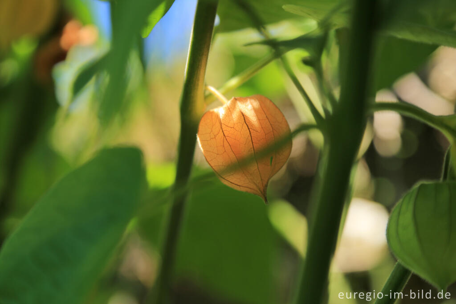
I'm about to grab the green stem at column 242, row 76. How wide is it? Approx. 0.4 cm
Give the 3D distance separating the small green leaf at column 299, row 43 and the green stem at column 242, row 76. Approx. 3.8 cm
